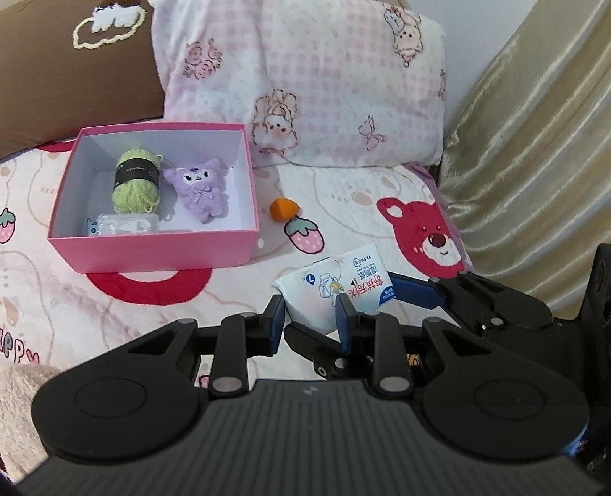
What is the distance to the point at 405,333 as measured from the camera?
0.298 feet

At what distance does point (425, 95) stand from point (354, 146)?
0.220 meters

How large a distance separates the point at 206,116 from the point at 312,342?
43.2 centimetres

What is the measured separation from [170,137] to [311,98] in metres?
0.271

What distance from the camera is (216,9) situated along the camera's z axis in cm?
34.5

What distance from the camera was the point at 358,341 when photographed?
0.339ft

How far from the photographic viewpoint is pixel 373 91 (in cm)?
53.3

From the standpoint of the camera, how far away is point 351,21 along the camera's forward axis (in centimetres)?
43.8

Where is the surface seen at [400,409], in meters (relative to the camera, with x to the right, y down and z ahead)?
(0.020, 0.037, 0.051)

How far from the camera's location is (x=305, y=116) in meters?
0.517

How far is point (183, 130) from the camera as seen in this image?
40.9 cm

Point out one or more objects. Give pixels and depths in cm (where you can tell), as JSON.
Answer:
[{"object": "bear-print bedspread", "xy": [344, 198], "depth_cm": 57.1}, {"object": "clear plastic packet", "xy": [126, 225]}, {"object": "purple plush toy", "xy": [201, 189], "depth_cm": 43.6}, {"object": "small orange wedge", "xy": [283, 209], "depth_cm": 47.2}, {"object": "green yarn ball", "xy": [136, 187], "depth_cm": 36.0}, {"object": "open pink cardboard box", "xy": [153, 250], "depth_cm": 32.5}]

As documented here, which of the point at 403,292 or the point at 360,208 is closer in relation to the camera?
the point at 403,292

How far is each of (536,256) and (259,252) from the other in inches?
30.08

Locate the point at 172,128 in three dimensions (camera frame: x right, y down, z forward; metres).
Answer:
(-0.219, -0.172, 0.398)

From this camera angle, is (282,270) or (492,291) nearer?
(492,291)

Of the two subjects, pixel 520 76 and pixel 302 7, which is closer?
pixel 302 7

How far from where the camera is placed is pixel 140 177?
367mm
